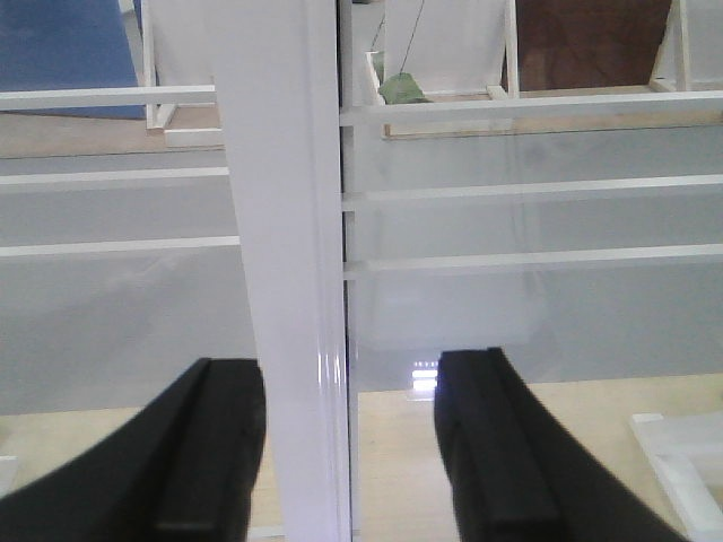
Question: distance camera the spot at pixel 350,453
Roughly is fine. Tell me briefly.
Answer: Close to 603 mm.

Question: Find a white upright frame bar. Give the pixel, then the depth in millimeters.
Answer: 282,226, 423 mm

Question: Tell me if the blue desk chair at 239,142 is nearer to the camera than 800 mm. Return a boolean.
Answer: There isn't a blue desk chair in this view.

